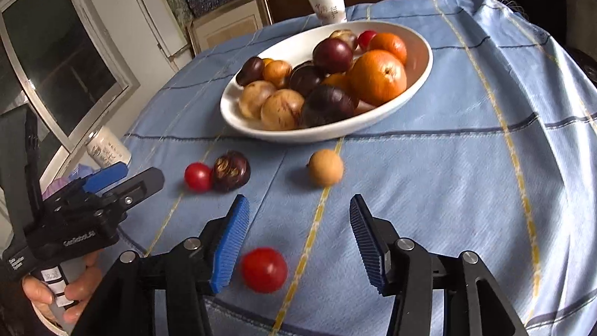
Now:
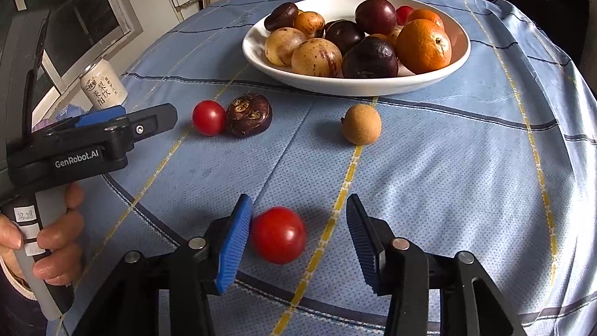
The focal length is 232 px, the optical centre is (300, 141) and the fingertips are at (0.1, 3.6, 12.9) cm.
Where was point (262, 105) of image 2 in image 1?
[239, 162]
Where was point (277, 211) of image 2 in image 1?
[259, 250]
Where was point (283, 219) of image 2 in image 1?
[265, 256]
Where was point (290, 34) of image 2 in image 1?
[257, 89]
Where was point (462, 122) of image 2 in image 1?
[429, 143]
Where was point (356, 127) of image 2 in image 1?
[317, 173]
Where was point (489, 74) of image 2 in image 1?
[460, 81]
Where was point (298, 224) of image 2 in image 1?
[277, 260]
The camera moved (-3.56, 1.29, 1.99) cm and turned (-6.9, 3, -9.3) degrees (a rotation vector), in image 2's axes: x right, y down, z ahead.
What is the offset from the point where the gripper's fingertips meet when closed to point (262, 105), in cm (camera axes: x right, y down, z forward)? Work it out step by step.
Same point in image 1: (239, 162)
Lens distortion: small
With the camera's turn undone = (239, 162) rotated by (6.9, -3, 9.3) degrees = (226, 123)
Parallax in x = 226 − 262 = -36 px
Pixels from centre = 226 − 300 = -74 px
Depth = (focal length × move right − pixels from centre × move ahead) ÷ parallax = (232 × (-3.56) − (-74) × 1.99) ÷ (-36) = (-825.92 − (-147.26)) ÷ (-36) = -678.66 ÷ (-36) = 18.9 cm
Right of the camera = (x − centre x) × depth ÷ focal length = (262 − 300) × 18.9 ÷ 232 = -3.1 cm
Down from the camera = (y − centre y) × depth ÷ focal length = (105 − 141) × 18.9 ÷ 232 = -2.9 cm
Offset = (right, down, depth) − fingertips = (-3.1, -2.9, 18.9) − (0.1, 3.6, 12.9) = (-3.2, -6.5, 6.0) cm
Is that point where the fingertips would close? no
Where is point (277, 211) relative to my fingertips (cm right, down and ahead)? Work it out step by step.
Same point in image 1: (259, 250)
Lens distortion: too large to triangulate
Depth ≈ 11.3 cm
Right of the camera ≈ -1.2 cm
Down from the camera ≈ 3.6 cm
Offset = (right, down, depth) − fingertips = (-1.2, 3.6, 11.3) − (0.1, 3.6, 12.9) = (-1.3, 0.0, -1.6) cm
Is that point where the fingertips would close? yes
